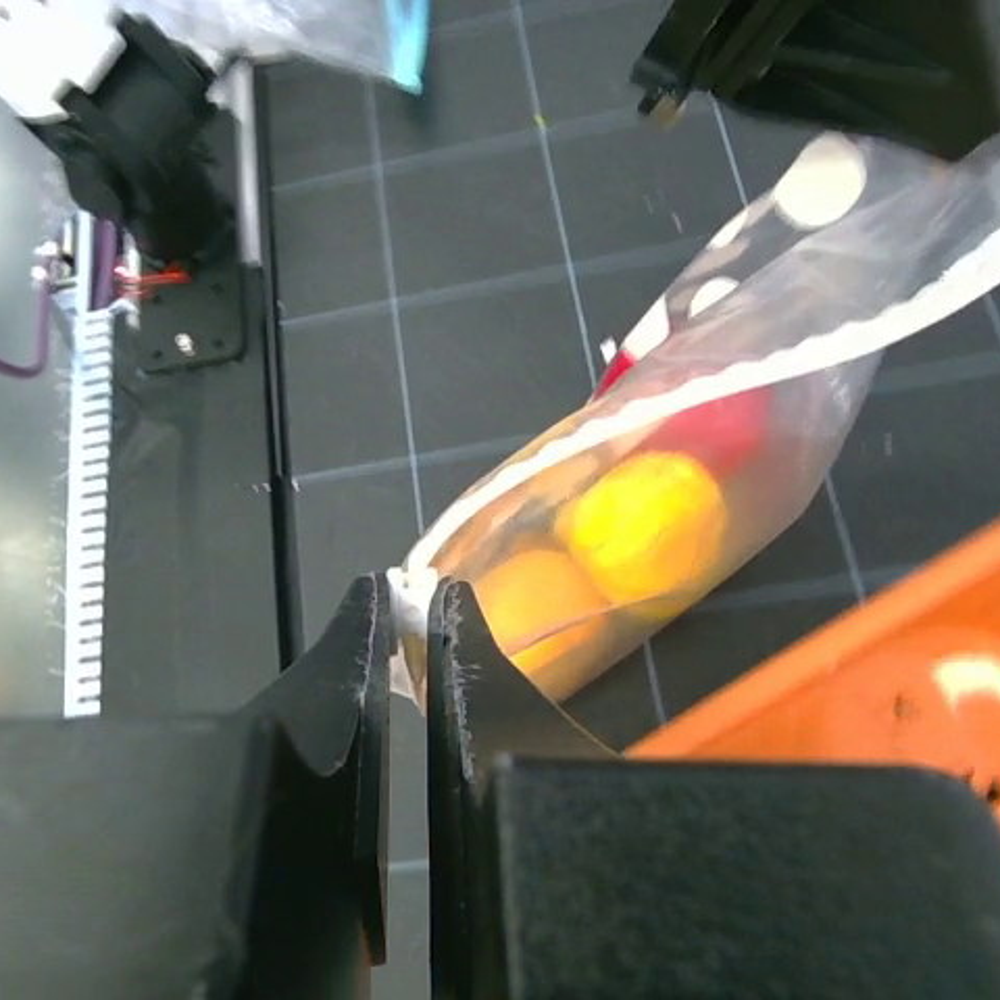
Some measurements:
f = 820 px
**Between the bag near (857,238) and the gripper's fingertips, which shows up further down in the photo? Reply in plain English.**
The gripper's fingertips are further down in the photo.

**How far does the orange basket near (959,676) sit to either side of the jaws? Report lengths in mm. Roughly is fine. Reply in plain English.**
Lining my fingers up with the orange basket takes a sideways move of 242 millimeters to the right.

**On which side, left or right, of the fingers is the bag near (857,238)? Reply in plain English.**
From the hand's current position, the bag near (857,238) is to the right.

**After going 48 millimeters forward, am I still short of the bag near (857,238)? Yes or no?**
Yes

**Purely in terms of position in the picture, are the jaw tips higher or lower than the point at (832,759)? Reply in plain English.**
The jaw tips are higher in the picture.

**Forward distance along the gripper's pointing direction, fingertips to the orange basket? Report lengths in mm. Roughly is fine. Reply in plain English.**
Projected onto the approach axis, the distance from the fingertips to the orange basket comes to 92 millimeters.

